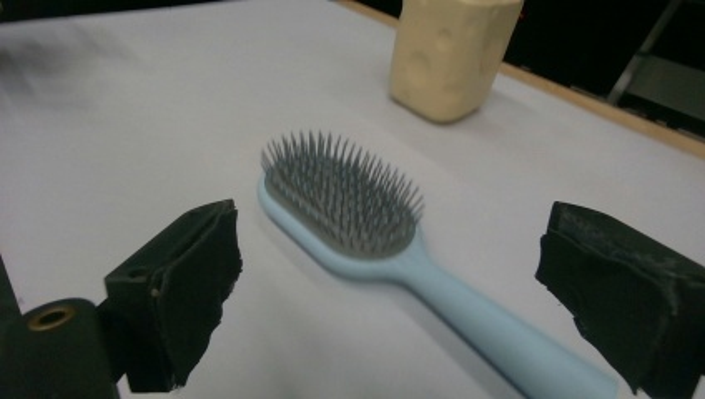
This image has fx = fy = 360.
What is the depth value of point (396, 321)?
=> I'd estimate 19.4 cm.
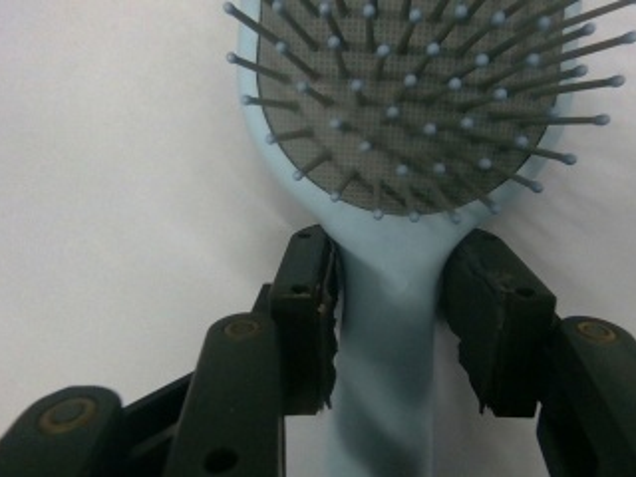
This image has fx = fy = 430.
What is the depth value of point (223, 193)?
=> I'd estimate 11.2 cm.
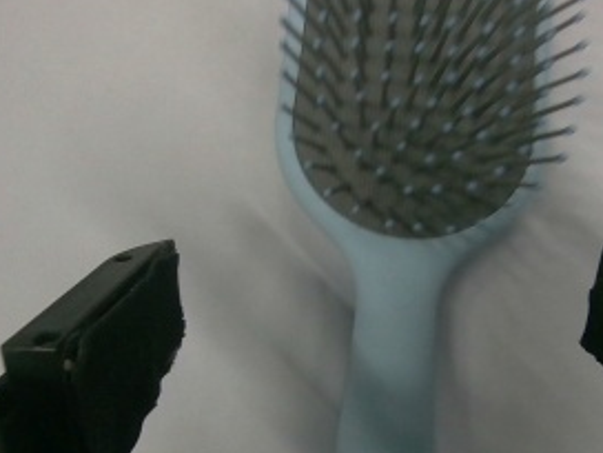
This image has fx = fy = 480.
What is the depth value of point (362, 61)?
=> I'd estimate 11.7 cm.
